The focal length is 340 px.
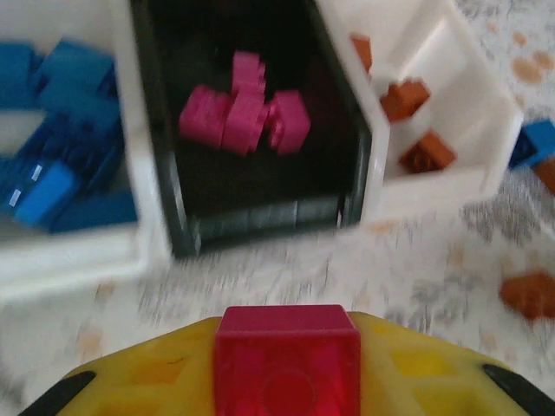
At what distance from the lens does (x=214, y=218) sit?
0.617 feet

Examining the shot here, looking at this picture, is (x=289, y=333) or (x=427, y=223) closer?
(x=289, y=333)

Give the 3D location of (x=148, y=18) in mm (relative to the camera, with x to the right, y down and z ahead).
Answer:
(-75, -109, 191)

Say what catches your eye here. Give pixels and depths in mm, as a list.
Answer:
- magenta brick (287, 351): 71 mm
- black bin (260, 227): 202 mm

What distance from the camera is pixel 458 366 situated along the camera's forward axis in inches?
2.48

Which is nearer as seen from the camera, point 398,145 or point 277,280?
point 277,280

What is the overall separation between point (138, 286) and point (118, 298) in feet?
0.042

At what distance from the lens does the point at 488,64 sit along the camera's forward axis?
0.245 m

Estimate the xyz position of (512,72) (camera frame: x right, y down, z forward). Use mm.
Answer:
(263, -154, 379)

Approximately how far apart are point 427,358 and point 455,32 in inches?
10.77

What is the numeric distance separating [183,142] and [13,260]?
128mm

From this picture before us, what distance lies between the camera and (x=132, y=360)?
69 millimetres

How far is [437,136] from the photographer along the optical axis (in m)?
0.266

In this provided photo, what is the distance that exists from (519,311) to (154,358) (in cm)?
28.5

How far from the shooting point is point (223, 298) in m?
0.217

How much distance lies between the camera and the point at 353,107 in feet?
0.652

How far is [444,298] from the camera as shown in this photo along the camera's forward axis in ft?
0.821

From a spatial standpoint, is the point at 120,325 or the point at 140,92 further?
the point at 120,325
